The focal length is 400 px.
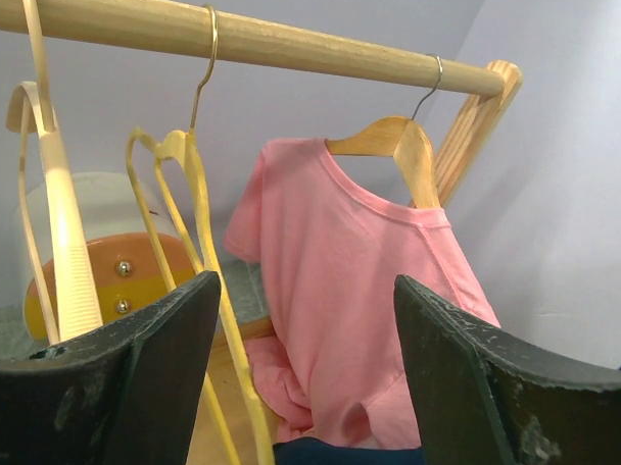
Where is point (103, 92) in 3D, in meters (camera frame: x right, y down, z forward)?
(-0.288, -0.196, 0.552)

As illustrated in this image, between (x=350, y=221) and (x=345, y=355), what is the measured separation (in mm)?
176

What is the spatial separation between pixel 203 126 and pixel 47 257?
313 mm

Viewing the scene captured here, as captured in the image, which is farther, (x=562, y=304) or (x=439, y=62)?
(x=562, y=304)

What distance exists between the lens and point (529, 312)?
2.651ft

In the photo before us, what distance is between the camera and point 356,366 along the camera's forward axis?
50.6cm

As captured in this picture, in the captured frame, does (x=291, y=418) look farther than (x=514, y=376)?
Yes

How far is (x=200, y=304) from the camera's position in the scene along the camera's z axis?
12.8 cm

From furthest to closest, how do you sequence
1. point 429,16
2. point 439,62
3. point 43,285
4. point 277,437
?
point 429,16 > point 277,437 > point 43,285 > point 439,62

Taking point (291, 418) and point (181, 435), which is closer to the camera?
point (181, 435)

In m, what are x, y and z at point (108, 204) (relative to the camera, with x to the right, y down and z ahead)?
(-0.285, -0.040, 0.563)

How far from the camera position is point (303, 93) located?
2.422 feet

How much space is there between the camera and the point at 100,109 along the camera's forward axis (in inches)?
22.22

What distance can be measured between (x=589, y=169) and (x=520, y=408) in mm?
796

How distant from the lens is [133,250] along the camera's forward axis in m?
0.54

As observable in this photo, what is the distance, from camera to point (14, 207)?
1.899 ft

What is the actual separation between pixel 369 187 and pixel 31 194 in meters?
0.71

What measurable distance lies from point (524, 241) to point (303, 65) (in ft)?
2.26

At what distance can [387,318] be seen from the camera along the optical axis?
0.46 m

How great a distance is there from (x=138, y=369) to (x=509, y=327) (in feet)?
2.98

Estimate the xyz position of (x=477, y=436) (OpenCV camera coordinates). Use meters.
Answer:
(0.032, 0.040, 0.076)

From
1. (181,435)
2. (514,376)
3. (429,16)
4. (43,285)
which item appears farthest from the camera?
(429,16)

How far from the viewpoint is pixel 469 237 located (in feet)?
2.93
